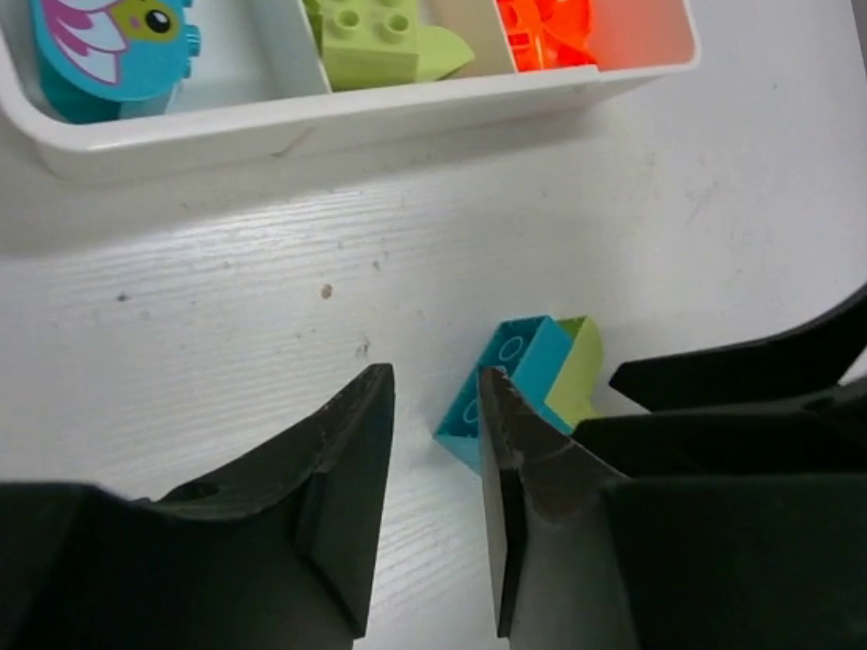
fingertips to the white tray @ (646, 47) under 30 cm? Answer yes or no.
yes

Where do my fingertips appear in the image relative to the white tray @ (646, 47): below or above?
below

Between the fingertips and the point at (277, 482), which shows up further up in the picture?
the fingertips

